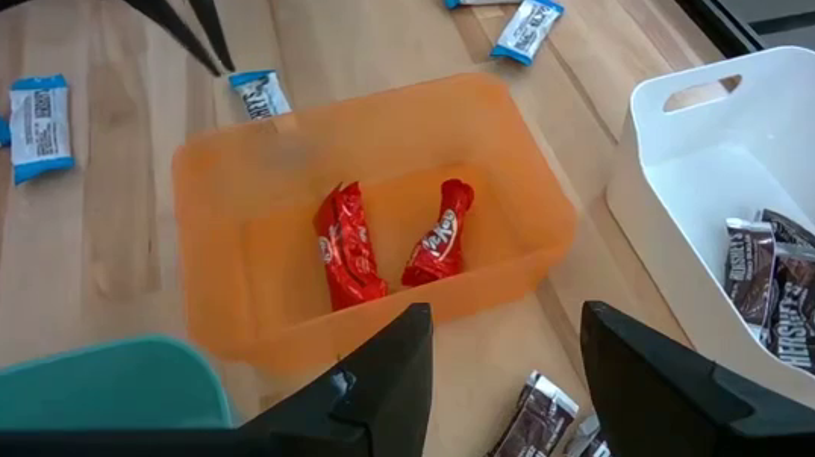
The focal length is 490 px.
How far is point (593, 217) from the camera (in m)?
0.323
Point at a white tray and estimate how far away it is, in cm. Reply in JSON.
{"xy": [790, 149], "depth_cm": 32.5}
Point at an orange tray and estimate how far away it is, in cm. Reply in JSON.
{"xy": [403, 139], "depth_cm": 30.8}
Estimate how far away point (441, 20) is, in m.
0.417
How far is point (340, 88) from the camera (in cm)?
37.1
